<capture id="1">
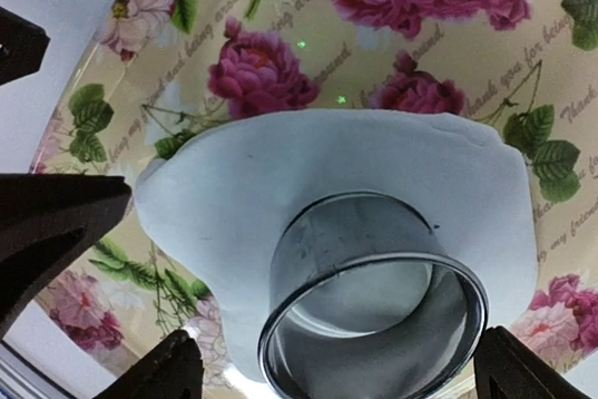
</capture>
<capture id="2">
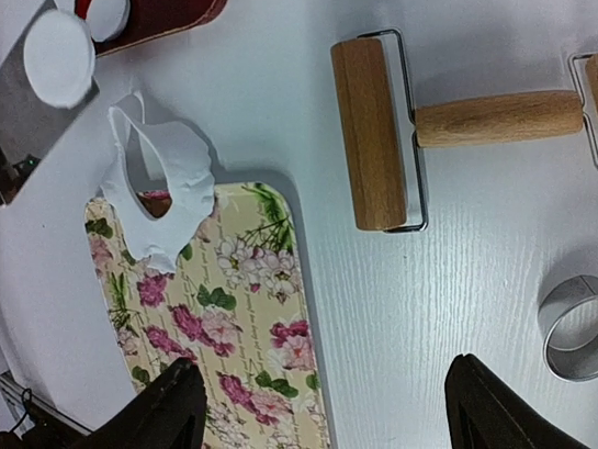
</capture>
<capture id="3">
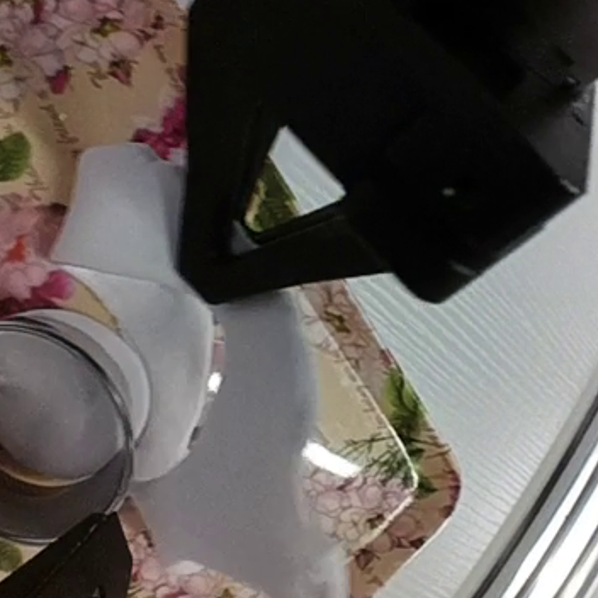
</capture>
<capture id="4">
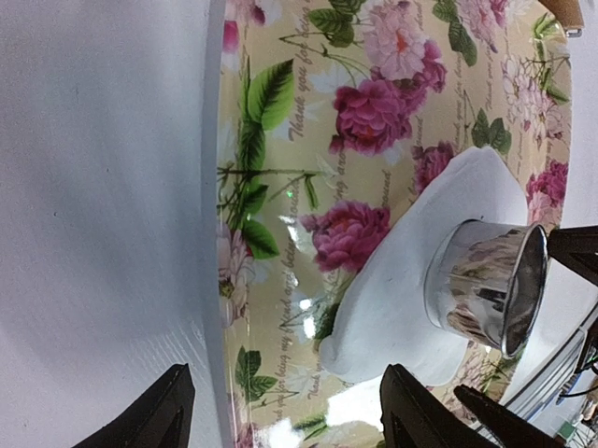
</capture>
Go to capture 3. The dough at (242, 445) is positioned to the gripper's left.
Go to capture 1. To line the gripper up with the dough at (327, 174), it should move 0.006m to the left and 0.031m up.
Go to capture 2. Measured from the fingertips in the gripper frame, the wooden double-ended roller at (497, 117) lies 0.083m to the right, 0.041m up and 0.111m forward.
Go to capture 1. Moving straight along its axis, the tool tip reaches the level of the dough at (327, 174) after 0.042m.
